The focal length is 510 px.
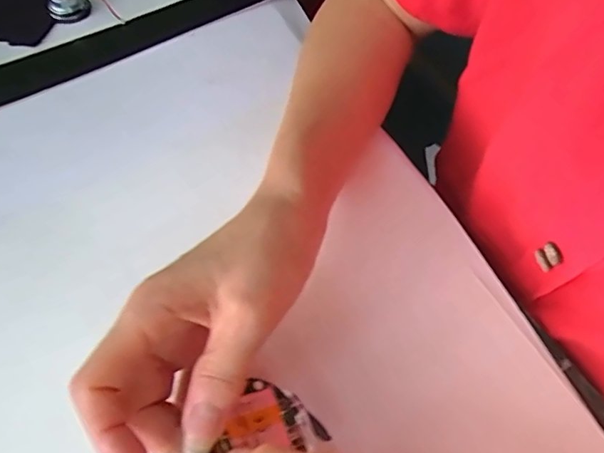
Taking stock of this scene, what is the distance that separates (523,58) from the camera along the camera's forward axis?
0.872 feet

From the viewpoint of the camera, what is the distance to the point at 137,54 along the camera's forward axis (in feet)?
1.392

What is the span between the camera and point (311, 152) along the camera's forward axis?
27.4 cm

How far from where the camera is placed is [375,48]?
349 millimetres

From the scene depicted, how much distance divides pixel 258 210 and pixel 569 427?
188mm

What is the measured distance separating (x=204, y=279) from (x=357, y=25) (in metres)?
0.225

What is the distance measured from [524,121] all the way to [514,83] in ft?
0.083

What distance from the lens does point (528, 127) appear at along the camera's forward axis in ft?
0.870

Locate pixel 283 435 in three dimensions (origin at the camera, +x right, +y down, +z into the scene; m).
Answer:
(-0.008, 0.093, 0.235)

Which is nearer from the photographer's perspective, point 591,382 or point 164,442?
point 164,442

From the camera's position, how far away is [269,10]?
0.456 metres

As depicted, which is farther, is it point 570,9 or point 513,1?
point 513,1

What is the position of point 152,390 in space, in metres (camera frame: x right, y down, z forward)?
(-0.067, 0.073, 0.233)

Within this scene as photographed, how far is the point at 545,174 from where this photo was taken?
10.21 inches

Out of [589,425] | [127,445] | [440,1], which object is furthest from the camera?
[440,1]

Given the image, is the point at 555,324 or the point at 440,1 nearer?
the point at 555,324

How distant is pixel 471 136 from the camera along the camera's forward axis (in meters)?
0.334

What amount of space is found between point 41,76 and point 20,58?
0.041m

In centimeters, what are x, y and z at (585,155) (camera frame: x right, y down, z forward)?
(12.8, -3.2, 23.0)

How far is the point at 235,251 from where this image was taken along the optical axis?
228mm

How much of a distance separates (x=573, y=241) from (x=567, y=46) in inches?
3.64

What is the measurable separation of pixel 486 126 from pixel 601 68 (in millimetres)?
95

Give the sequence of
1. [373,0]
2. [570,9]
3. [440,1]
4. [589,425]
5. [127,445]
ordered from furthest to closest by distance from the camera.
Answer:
[373,0] > [440,1] > [589,425] > [570,9] > [127,445]
